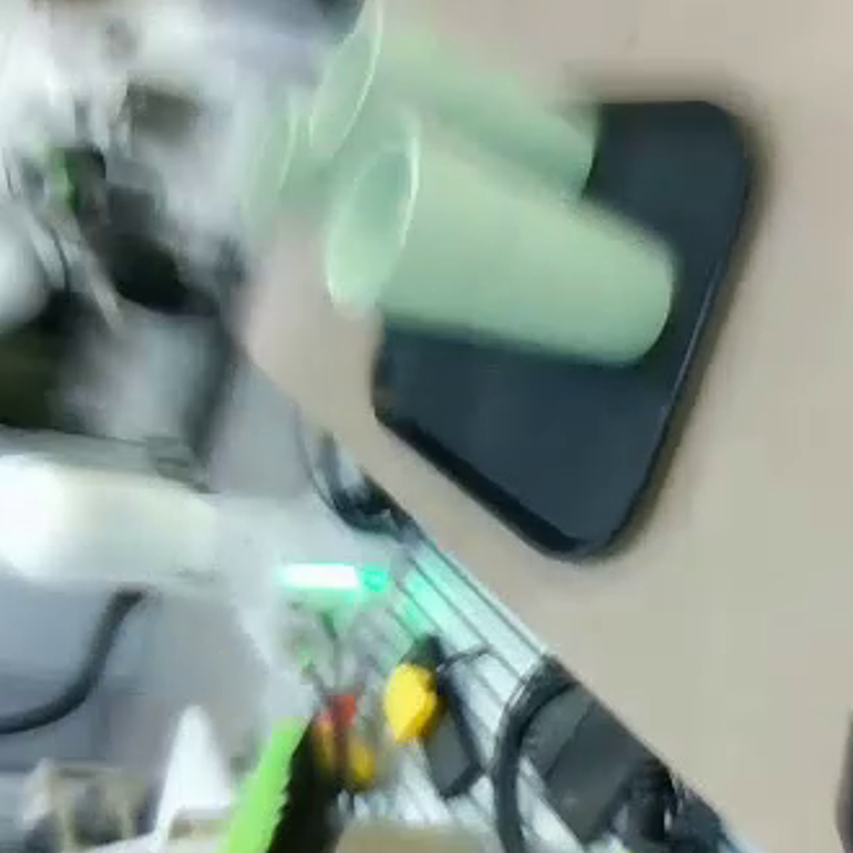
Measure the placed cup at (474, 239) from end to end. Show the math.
True size ≈ 17.7 cm
Endpoints: (329, 205), (673, 287)
Apparent size = √((673 - 329)² + (287 - 205)²) = 354 px
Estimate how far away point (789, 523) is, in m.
0.395
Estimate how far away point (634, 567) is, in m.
0.463
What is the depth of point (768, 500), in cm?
40.5
